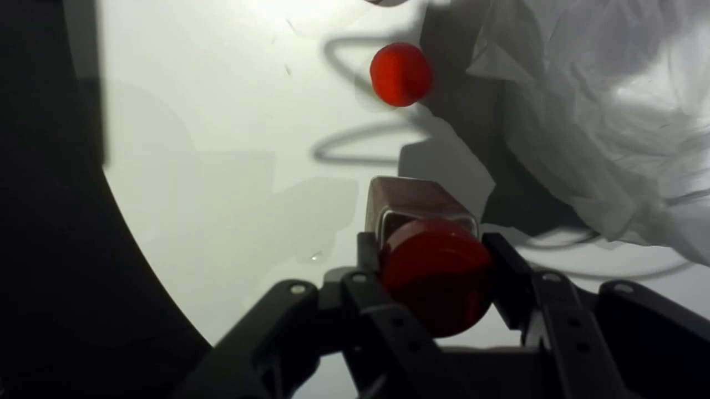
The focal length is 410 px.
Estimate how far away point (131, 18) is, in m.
0.320
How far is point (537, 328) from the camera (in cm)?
10.5
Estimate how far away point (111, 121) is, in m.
0.362
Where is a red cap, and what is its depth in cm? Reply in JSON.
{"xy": [435, 259], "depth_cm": 13.9}
